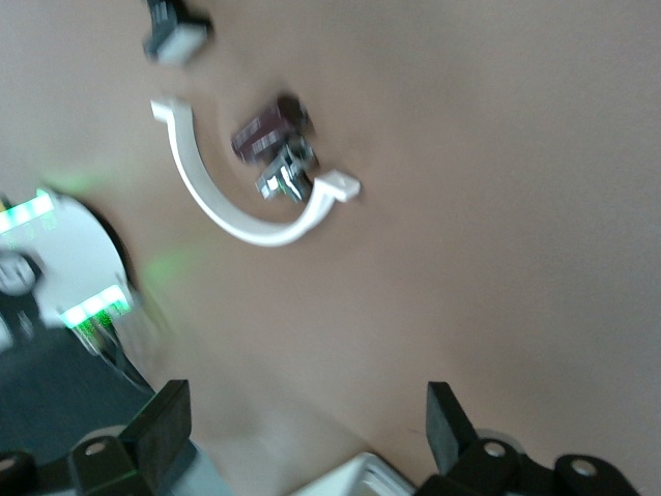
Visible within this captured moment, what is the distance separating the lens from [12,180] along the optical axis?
0.602 meters

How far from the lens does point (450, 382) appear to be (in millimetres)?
354

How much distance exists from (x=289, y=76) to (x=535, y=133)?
6.77 inches

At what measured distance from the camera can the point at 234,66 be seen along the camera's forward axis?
1.031 ft

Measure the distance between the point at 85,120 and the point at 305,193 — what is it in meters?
0.294

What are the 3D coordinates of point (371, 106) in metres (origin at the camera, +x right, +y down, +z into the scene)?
(0.028, -0.097, 0.273)

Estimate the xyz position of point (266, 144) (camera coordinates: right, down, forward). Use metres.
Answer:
(-0.048, -0.077, 0.301)

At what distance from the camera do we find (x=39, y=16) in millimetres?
401

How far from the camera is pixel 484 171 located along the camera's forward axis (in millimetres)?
256

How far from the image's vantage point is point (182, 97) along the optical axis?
35.7cm

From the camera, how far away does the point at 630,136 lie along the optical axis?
0.688ft

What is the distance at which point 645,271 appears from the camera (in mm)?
235

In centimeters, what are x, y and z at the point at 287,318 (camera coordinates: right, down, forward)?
(-4.6, 7.5, 42.7)

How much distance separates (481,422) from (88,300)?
0.477 m

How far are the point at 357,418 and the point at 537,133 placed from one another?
35.0 centimetres

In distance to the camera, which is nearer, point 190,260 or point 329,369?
point 329,369

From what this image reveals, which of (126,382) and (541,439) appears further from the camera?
(126,382)

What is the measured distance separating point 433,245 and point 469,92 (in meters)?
0.109

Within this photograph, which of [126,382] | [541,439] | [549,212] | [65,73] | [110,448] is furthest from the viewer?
[126,382]

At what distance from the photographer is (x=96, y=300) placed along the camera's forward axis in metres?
0.518

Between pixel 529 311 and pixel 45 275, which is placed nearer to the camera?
pixel 529 311

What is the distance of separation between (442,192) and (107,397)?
774 mm

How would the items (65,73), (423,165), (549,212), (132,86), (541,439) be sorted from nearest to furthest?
1. (549,212)
2. (423,165)
3. (541,439)
4. (132,86)
5. (65,73)
